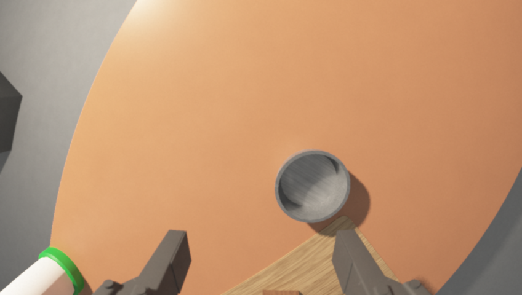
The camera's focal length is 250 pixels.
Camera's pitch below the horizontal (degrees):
79
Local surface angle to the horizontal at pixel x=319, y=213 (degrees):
84
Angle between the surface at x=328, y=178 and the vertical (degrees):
90
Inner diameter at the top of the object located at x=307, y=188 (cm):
6
